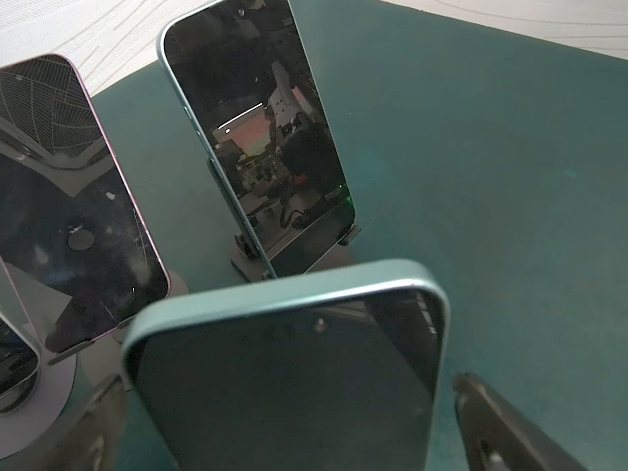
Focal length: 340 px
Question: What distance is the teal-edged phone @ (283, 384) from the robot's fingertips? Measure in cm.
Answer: ~2.2 centimetres

